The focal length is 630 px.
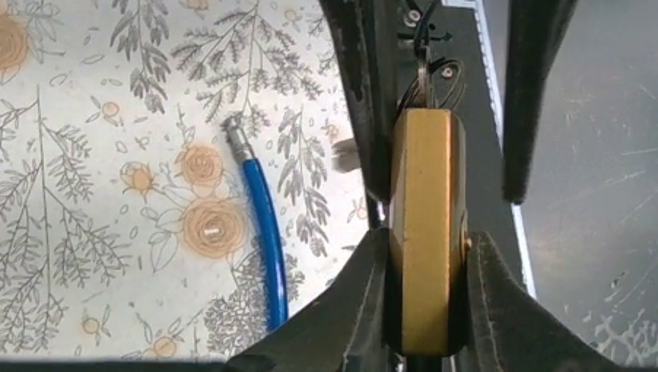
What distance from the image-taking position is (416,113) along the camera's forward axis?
11.6cm

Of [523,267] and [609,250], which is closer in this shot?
[523,267]

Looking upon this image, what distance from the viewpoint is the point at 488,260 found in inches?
4.63

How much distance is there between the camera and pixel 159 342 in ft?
1.288

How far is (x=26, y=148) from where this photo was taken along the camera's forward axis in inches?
15.67

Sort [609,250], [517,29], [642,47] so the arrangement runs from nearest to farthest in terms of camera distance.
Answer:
[517,29] < [609,250] < [642,47]

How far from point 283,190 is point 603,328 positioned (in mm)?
291

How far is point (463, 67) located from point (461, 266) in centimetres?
42.3

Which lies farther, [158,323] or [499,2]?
[499,2]

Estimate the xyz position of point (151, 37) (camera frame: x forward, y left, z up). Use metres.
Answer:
(0.441, 0.116, 0.100)

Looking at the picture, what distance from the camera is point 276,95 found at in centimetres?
46.1

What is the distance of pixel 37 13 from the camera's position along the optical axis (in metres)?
0.421

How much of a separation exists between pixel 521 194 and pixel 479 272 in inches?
1.24

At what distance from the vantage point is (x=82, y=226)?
1.300 ft

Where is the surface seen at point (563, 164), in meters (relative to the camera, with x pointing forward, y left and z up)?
(0.537, -0.210, 0.019)

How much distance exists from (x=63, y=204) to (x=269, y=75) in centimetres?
15.8

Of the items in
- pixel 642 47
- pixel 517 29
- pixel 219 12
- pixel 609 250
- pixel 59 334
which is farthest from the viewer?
pixel 642 47

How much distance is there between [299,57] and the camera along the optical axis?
475 millimetres

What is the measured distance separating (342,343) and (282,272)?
1.108ft

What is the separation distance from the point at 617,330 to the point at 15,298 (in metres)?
0.438

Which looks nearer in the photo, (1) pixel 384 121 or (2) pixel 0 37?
(1) pixel 384 121

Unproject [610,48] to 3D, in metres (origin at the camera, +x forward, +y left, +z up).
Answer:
(0.601, -0.288, 0.141)

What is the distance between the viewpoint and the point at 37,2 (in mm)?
423
